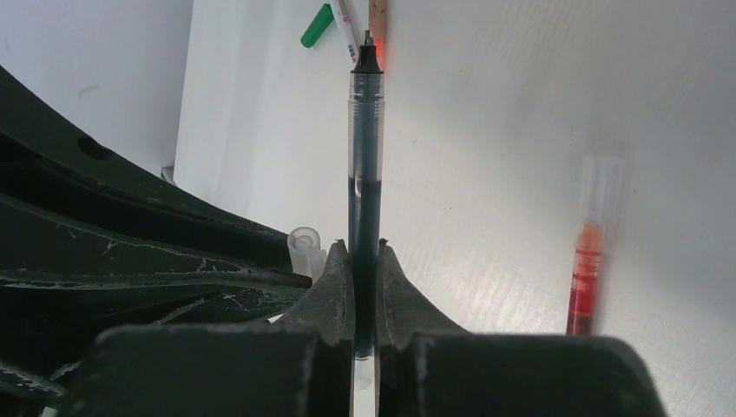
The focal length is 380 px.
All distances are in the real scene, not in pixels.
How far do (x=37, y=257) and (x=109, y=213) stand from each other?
0.092 feet

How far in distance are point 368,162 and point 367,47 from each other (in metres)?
0.029

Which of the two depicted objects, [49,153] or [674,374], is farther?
[674,374]

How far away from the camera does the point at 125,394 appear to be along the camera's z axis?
0.030 meters

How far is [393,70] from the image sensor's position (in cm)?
24.9

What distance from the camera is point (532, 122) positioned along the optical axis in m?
0.180

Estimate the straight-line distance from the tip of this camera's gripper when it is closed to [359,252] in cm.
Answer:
3.6

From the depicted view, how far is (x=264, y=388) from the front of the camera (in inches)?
1.22

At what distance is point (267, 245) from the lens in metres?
0.133

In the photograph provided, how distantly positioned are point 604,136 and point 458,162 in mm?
74

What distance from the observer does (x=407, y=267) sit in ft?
0.796

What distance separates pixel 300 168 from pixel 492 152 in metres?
0.189

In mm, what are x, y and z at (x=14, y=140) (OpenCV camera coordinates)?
(-85, -16, 88)

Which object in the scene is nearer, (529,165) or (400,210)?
(529,165)

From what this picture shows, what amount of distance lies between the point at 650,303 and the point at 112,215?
193 millimetres

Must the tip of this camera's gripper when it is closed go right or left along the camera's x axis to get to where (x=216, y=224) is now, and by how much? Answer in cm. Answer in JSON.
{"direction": "left", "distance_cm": 4.9}

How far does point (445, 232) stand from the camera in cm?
22.0

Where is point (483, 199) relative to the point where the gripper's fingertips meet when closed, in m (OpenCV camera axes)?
(0.062, -0.022, 0.052)

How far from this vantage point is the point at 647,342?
0.485 ft

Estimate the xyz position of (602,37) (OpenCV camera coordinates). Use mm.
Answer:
(98, -73, 157)

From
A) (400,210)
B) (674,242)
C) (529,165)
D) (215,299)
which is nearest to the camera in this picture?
(215,299)

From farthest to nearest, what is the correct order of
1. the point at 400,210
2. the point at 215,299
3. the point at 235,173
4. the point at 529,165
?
the point at 235,173, the point at 400,210, the point at 529,165, the point at 215,299

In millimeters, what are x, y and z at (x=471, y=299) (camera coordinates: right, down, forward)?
(56, 50, 207)

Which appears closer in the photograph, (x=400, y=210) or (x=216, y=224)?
(x=216, y=224)

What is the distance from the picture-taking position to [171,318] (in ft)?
0.389

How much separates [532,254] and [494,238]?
0.071ft

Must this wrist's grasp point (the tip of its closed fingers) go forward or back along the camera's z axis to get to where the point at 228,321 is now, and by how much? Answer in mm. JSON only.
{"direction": "back", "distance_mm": 19}
